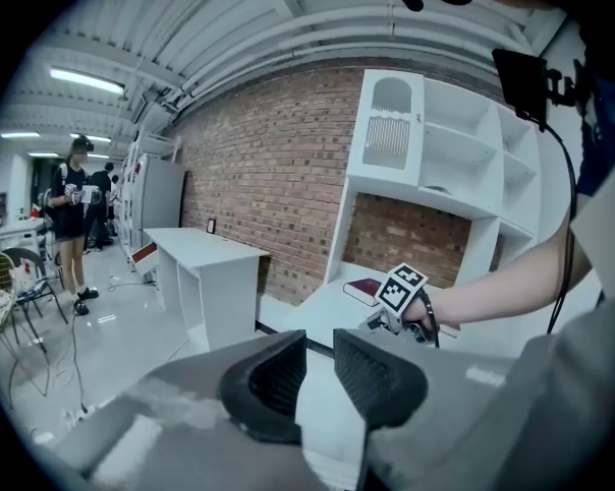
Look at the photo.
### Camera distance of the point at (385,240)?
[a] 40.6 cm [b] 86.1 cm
b

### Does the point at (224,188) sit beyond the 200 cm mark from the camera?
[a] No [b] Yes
a

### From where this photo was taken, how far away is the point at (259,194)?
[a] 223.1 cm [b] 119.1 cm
b

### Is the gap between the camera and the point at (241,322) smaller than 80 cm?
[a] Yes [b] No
b

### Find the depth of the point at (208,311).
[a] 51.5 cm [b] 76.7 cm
b

